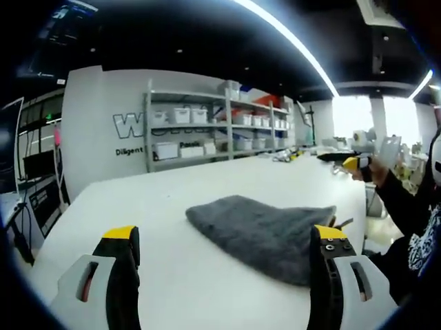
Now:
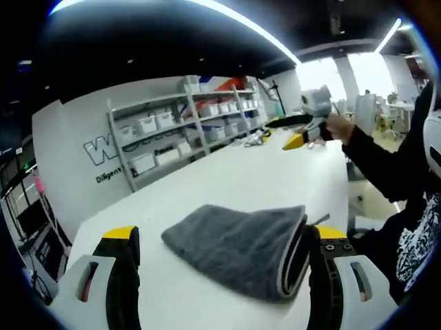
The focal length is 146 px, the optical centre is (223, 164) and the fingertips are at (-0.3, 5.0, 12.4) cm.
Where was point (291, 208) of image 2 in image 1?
[322, 208]
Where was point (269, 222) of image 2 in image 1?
[300, 216]
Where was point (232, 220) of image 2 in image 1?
[264, 211]
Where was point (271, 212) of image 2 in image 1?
[303, 209]
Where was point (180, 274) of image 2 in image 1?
[202, 250]
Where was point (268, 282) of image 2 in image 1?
[303, 264]
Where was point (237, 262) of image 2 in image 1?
[271, 244]
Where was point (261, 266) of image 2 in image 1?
[296, 250]
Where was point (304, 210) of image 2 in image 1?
[335, 210]
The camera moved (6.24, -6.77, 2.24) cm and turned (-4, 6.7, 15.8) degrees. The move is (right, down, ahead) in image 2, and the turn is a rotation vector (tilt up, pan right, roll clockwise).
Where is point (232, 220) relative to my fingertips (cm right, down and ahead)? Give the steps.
Match in image 1: (264, 211)
Lens distortion: small
With the camera's turn undone = (264, 211) rotated by (4, -6.7, -15.8) degrees = (255, 189)
Shift in y = 189 - 220 = -31 px
Pixels from centre = 189 - 164 = 25 px
Depth = (focal length * move down - pixels from centre * move ahead) / shift = (146 * (-6.77) - 25 * 2.24) / (-31) = (-988.42 - 56) / (-31) = -1044.42 / (-31) = 33.7 cm
Right of the camera: about 2.3 cm
Down from the camera: about 13.6 cm
From the fingertips = (right, down, depth) - fingertips = (2.3, 13.6, 33.7) - (-0.3, 5.0, 12.4) = (2.6, 8.6, 21.3) cm
Between the fingers? no
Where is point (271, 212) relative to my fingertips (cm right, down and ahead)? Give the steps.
Match in image 1: (303, 209)
Lens distortion: large, but it has little effect on this depth
With the camera's turn undone = (303, 209) rotated by (4, -6.7, -15.8) degrees = (288, 177)
Shift in y = 177 - 212 = -35 px
Pixels from centre = 177 - 164 = 13 px
Depth = (focal length * move down - pixels from centre * move ahead) / shift = (146 * (-6.77) - 13 * 2.24) / (-35) = (-988.42 - 29.12) / (-35) = -1017.54 / (-35) = 29.1 cm
Right of the camera: about 10.5 cm
Down from the camera: about 10.2 cm
From the fingertips = (right, down, depth) - fingertips = (10.5, 10.2, 29.1) - (-0.3, 5.0, 12.4) = (10.8, 5.2, 16.7) cm
Between the fingers? no
